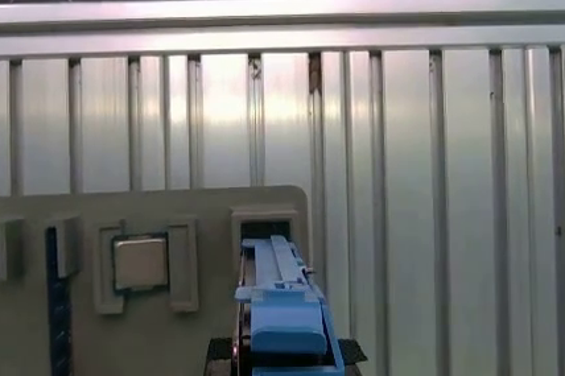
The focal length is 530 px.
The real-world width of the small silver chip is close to 1.3 inches.
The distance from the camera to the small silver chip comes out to 12.9 inches.
